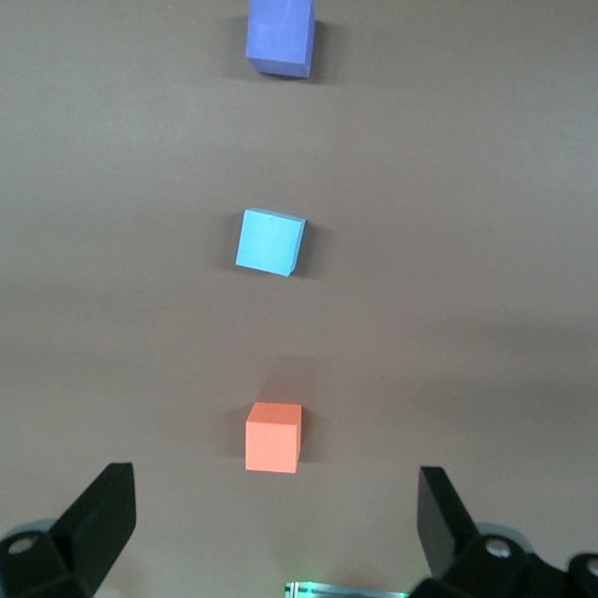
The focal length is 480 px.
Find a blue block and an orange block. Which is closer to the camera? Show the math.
Blue block: pixel (280, 30), depth ≈ 46.9 cm
Orange block: pixel (273, 422), depth ≈ 57.0 cm
Depths: 46.9 < 57.0
Closer to the camera: blue block
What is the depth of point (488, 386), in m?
0.598
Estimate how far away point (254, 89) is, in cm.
53.5
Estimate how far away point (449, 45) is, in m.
0.514
